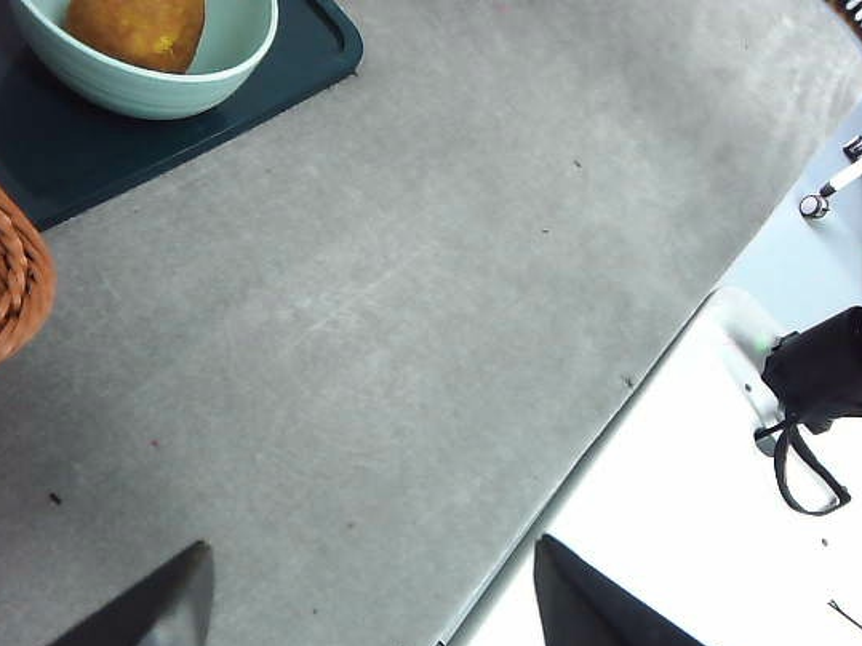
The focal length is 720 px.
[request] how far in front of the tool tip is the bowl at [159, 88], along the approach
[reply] The approach-axis offset between the TCP and the bowl at [159, 88] is 23.6 cm.
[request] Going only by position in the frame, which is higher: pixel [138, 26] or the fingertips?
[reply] Pixel [138, 26] is higher in the frame.
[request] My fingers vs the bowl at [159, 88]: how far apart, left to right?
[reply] The lateral shift required before the jaws line up with the bowl at [159, 88] is 9.5 cm to the left.
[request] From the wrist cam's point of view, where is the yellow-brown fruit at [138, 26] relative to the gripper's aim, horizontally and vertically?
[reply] Along its own axes, the gripper should go toward the yellow-brown fruit at [138, 26] by 10.7 cm to the left and 10.7 cm up.
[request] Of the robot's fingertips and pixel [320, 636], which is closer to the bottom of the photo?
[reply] Pixel [320, 636] is nearer the bottom of the photo than the robot's fingertips.
